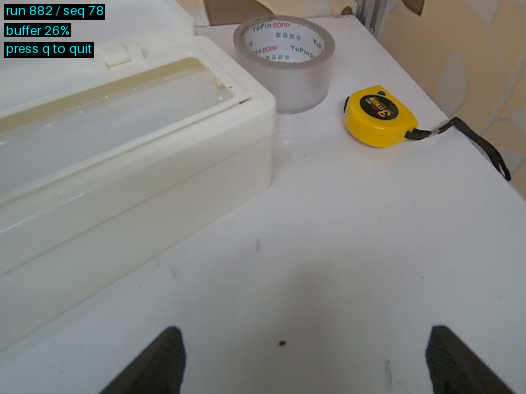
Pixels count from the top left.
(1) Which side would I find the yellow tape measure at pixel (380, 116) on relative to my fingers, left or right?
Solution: right
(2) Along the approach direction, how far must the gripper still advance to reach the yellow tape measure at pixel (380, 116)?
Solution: approximately 8.1 in
